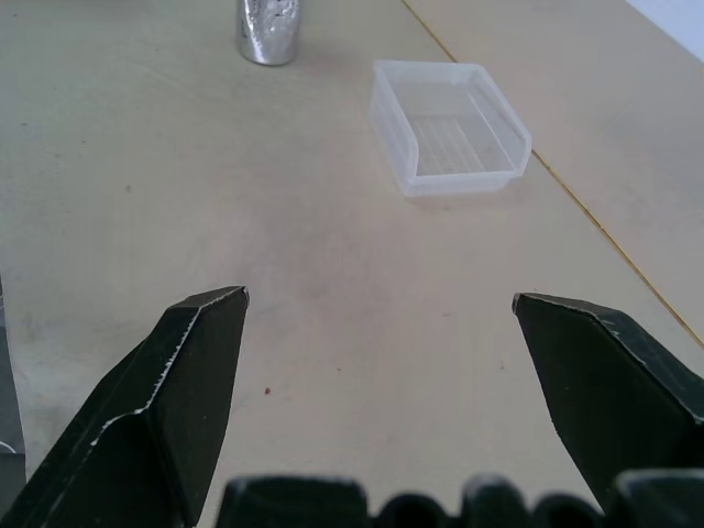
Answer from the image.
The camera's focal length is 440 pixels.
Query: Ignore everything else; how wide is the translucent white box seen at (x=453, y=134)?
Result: 0.110 meters
